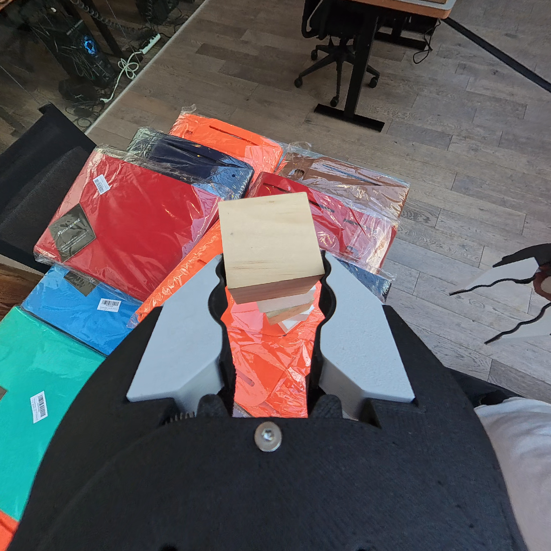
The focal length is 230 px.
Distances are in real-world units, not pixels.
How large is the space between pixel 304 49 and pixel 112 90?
1.840 m

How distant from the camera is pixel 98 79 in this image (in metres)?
2.106

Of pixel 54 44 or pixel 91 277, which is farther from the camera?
pixel 54 44

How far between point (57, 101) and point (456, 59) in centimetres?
358.4

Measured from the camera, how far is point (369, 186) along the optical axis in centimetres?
59.8

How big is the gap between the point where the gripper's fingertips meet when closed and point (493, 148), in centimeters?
237.3

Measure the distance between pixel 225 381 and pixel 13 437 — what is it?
628 millimetres

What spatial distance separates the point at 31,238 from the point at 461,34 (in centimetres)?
346.1

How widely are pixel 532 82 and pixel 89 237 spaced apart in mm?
3144

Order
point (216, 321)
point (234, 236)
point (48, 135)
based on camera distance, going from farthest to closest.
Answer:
point (48, 135), point (234, 236), point (216, 321)

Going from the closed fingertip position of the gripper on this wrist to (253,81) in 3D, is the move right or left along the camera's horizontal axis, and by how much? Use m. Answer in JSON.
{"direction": "left", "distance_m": 0.197}

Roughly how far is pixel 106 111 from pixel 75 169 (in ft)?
6.391

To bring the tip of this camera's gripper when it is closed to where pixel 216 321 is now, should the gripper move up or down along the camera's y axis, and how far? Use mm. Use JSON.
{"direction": "down", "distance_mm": 31}

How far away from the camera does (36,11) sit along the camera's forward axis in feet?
5.220

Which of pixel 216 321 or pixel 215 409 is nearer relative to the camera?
pixel 215 409

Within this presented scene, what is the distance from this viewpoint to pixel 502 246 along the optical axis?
1444mm

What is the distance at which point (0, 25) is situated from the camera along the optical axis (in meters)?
1.491

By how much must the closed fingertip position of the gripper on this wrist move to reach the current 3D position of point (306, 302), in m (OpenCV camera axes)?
(0.029, 0.039, 0.060)

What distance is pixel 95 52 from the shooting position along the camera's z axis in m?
2.016

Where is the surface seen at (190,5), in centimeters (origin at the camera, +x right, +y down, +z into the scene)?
(-92.4, -295.4, 252.8)

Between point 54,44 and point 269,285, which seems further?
point 54,44

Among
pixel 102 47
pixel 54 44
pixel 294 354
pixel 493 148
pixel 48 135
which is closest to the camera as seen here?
pixel 294 354

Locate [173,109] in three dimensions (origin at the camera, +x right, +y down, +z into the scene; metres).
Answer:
(-0.902, -1.467, 2.043)

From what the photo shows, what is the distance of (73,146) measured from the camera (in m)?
0.746

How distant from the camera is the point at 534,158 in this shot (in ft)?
5.318

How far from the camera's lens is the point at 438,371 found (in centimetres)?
6.7

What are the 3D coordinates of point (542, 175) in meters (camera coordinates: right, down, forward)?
(1.822, -0.682, 1.576)
